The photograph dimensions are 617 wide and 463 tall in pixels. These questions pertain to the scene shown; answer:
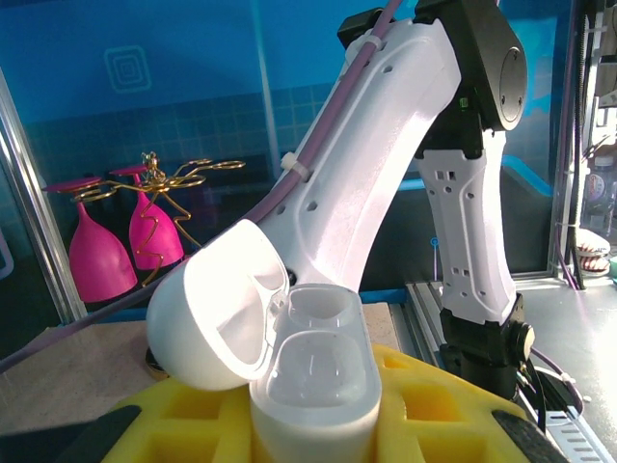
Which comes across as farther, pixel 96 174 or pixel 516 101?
pixel 96 174

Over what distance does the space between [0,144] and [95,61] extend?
239mm

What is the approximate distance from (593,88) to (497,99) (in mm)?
518

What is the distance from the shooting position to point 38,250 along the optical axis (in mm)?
757

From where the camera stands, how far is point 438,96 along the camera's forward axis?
0.760ft

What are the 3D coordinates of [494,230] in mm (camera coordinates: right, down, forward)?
(169, -1, 340)

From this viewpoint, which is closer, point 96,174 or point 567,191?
point 567,191

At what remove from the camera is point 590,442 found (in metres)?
0.397

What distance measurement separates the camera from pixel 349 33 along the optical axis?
0.845ft

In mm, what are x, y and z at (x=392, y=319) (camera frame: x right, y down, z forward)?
(153, 160, 678)

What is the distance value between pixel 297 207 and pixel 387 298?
0.614 m

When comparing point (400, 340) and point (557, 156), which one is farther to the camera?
point (557, 156)

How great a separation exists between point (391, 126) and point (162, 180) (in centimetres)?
41.4

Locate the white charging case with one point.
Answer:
(318, 371)

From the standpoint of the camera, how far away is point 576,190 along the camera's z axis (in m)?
0.660

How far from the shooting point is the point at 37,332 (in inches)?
29.60

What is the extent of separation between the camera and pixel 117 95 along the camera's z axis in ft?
2.240

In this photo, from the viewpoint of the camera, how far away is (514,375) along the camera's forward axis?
431mm
